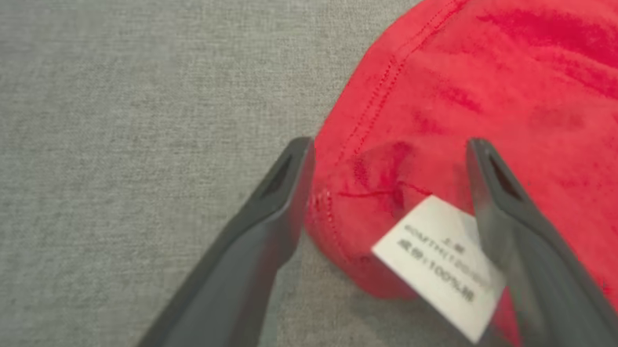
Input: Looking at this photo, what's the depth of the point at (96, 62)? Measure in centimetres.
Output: It's 16.1 centimetres away.
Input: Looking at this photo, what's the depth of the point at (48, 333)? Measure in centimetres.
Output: It's 12.0 centimetres away.
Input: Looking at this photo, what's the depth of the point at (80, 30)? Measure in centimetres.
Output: It's 16.9 centimetres away.
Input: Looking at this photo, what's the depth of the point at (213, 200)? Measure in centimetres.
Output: It's 13.4 centimetres away.
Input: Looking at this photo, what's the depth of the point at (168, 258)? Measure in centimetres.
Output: It's 12.7 centimetres away.
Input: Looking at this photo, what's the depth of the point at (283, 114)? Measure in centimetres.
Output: It's 14.8 centimetres away.
